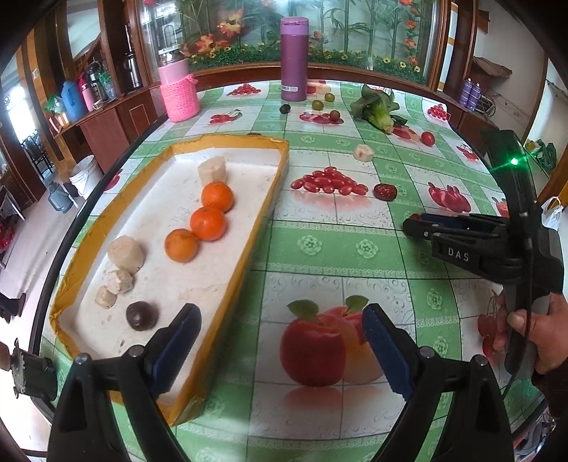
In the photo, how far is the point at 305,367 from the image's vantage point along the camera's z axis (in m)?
0.145

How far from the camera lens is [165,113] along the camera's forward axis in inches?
16.88

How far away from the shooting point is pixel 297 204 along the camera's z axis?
0.239m

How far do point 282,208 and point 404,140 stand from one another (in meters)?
0.315

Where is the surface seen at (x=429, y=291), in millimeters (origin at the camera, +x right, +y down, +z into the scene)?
(146, 45, 175)

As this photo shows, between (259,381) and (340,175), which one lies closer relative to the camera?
(259,381)

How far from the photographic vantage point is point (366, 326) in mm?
103

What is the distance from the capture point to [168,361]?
0.069 metres

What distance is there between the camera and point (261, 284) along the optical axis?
185mm

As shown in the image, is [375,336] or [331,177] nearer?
[375,336]

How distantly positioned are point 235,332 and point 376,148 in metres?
0.338

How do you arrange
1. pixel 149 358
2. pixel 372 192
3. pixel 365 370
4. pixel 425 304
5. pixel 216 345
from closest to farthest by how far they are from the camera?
pixel 149 358
pixel 216 345
pixel 365 370
pixel 425 304
pixel 372 192

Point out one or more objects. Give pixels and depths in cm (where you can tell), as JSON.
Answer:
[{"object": "pink jar", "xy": [178, 91], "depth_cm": 33.7}, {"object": "yellow-rimmed white tray", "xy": [270, 185]}, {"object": "dark fruit", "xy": [142, 315], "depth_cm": 14.7}, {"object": "purple flask", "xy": [294, 59], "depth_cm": 34.9}]

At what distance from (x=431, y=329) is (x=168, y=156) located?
15.38 inches

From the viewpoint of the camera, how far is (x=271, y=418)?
0.123 metres

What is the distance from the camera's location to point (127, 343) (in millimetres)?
147

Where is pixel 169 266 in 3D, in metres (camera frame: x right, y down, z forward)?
(-0.110, 0.021, 0.195)

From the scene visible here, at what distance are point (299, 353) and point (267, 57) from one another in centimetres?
136.6
